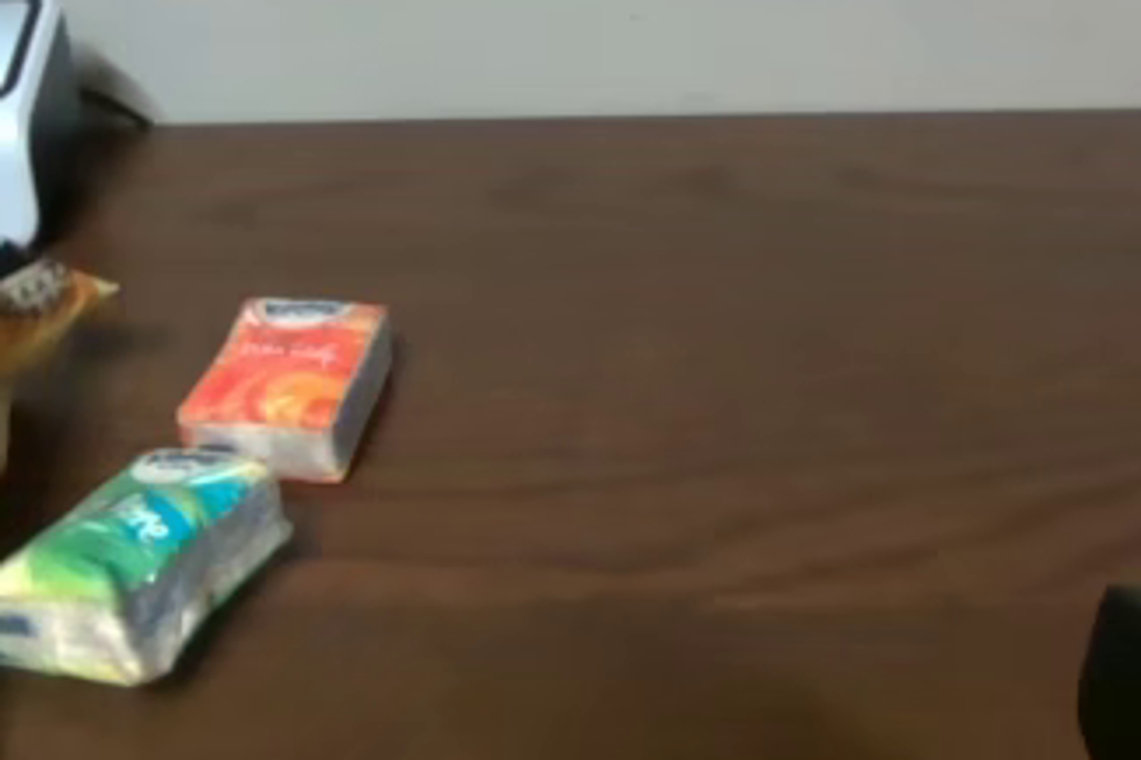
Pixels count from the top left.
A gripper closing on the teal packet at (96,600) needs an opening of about 0.05 m.
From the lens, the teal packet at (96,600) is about 0.28 m away.
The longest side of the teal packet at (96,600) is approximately 0.08 m.
